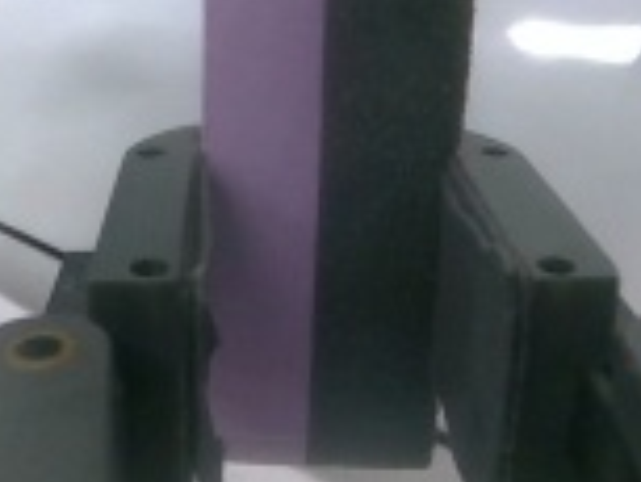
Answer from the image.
3D distance between the eraser near (337, 64) and the spot at pixel (236, 417): 3.7 centimeters
depth at the eraser near (337, 64): 8.8 centimeters
the spot at pixel (467, 333) z-depth: 8.8 centimeters
the spot at pixel (52, 178) distance from lens: 26.8 centimeters
depth reading for the spot at pixel (349, 56): 8.8 centimeters
the spot at pixel (236, 417) camera depth: 9.6 centimeters
